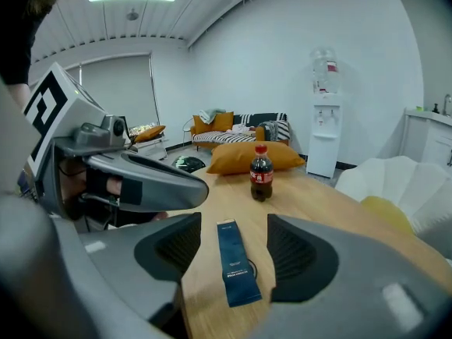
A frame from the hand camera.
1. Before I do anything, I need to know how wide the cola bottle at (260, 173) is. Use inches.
I'd estimate 2.3 in.
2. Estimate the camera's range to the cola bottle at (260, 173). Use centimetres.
27.5 cm or so.
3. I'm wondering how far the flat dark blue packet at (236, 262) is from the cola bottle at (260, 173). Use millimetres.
I'd say 189 mm.
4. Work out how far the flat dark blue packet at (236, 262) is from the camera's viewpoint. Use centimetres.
Roughly 14.6 cm from the viewpoint.
